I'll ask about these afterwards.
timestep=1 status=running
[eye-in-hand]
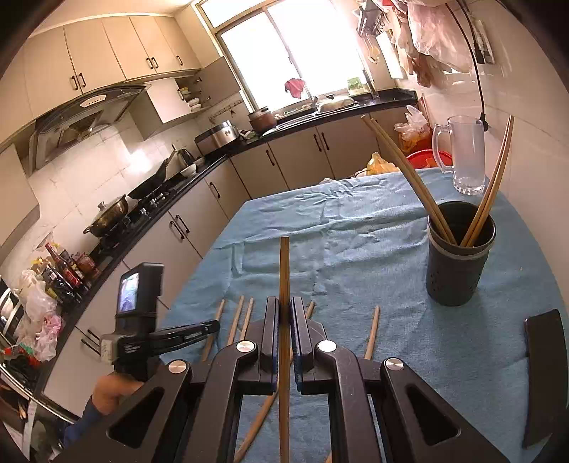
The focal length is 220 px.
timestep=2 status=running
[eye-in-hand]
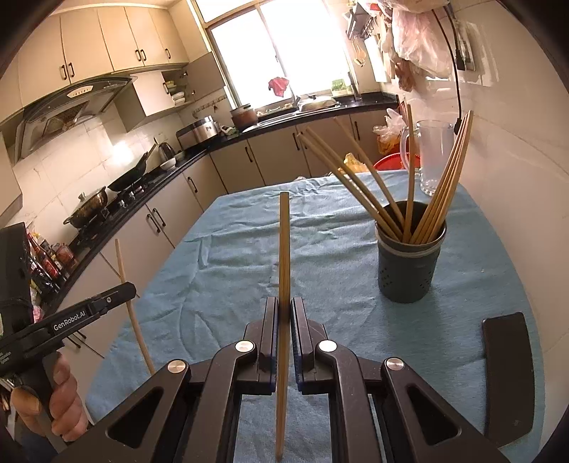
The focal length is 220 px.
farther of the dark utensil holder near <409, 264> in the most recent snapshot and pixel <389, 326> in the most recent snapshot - Pixel <389, 326> in the most recent snapshot
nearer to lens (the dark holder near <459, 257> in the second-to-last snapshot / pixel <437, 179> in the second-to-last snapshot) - The dark holder near <459, 257> in the second-to-last snapshot
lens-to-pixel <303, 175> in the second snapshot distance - 153.0 centimetres
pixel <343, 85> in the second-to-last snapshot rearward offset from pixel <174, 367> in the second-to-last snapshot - 137.0 centimetres
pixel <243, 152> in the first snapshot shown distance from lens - 153.9 centimetres
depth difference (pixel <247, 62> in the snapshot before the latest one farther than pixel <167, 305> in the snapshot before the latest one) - 49.9 centimetres
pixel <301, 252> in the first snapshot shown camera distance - 39.4 centimetres
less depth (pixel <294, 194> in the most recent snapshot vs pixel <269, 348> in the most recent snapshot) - Pixel <269, 348> in the most recent snapshot
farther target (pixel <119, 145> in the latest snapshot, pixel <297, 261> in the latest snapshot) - Pixel <119, 145> in the latest snapshot
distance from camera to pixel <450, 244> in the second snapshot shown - 26.7 centimetres
